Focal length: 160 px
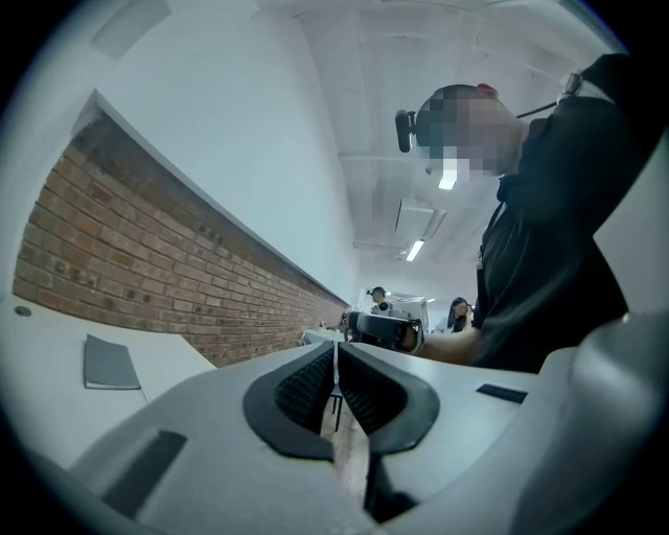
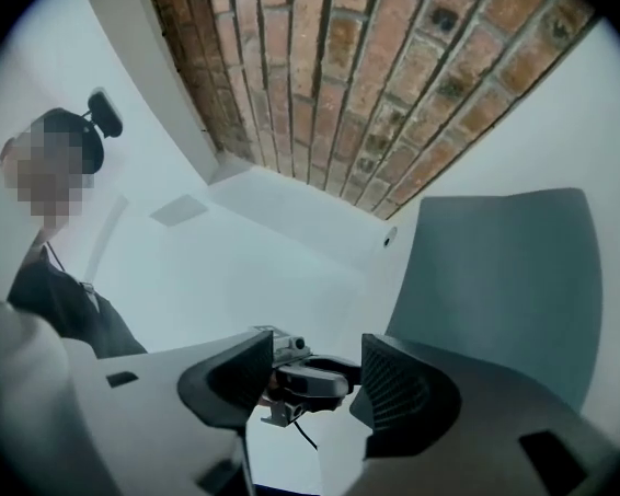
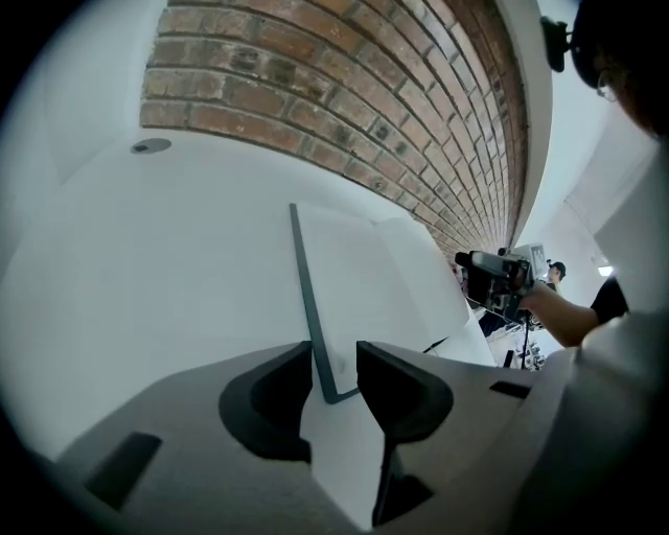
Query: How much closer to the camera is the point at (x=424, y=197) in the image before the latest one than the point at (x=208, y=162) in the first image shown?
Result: 0.6 feet
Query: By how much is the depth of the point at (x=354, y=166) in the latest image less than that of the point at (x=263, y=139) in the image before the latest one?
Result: 0.2 feet
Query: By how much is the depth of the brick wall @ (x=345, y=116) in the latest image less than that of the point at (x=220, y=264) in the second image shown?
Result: 1.3 feet
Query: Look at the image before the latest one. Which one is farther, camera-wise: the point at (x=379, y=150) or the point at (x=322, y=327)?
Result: the point at (x=322, y=327)
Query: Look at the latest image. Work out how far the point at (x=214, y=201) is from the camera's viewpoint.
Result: 0.5 feet
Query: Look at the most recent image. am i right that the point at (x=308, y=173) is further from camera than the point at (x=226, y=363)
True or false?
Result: true
